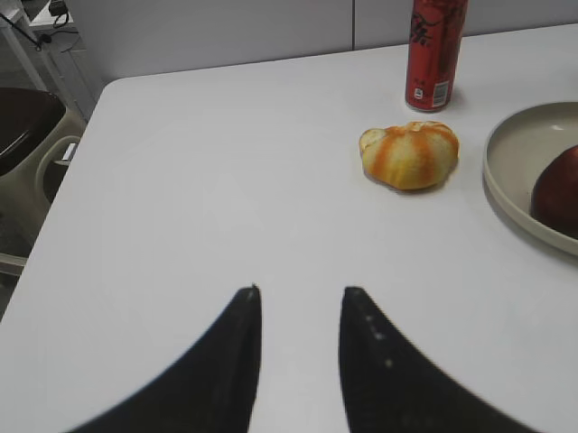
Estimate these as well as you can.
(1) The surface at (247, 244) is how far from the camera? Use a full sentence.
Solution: Seen from the camera, the surface at (247, 244) lies at a depth of 422 millimetres.
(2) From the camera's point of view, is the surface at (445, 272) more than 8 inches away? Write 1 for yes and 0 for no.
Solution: 1
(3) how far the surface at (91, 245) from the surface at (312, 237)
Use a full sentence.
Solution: The surface at (91, 245) and the surface at (312, 237) sit about 222 millimetres from each other.
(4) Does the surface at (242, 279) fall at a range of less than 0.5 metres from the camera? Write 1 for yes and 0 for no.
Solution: 1
